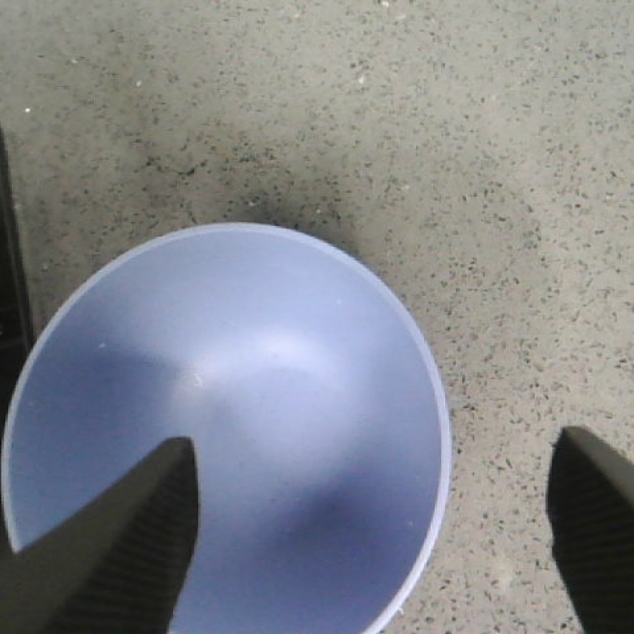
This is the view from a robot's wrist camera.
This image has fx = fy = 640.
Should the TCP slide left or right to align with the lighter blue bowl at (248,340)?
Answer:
Left
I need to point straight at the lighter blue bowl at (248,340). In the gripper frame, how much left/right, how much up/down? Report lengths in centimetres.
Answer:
5.4 centimetres to the left, 4.1 centimetres down
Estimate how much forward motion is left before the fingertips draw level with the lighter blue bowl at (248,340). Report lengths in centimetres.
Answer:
15.7 centimetres
